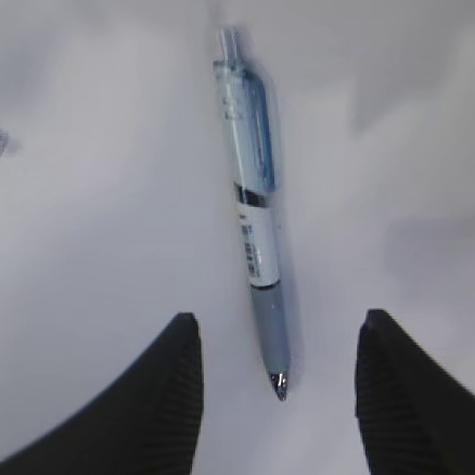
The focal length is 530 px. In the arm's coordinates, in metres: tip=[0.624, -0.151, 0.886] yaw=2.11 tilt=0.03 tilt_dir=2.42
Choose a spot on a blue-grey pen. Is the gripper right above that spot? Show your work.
Blue-grey pen: pixel (241, 88)
Spot straight below the gripper: (267, 195)
Gap right in the image ≈ -0.009 m
Gap up in the image ≈ 0.038 m
Image right, in the arm's axes = (cos(yaw), sin(yaw)) = (cos(2.11), sin(2.11)) = (-0.513, 0.858)
Image up, in the arm's axes = (-sin(yaw), cos(yaw)) = (-0.858, -0.513)
Move = gap right · image right + gap up · image up = -0.009 · (-0.513, 0.858) + 0.038 · (-0.858, -0.513) = (-0.028, -0.027) m
Goal = tip + move = (0.624, -0.151) + (-0.028, -0.027) = (0.596, -0.178) m
Distance to move = √((-0.028)² + (-0.027)²) = 0.039 m
Lined up (within 0.02 m)? 0.039 ≥ 0.02, so no
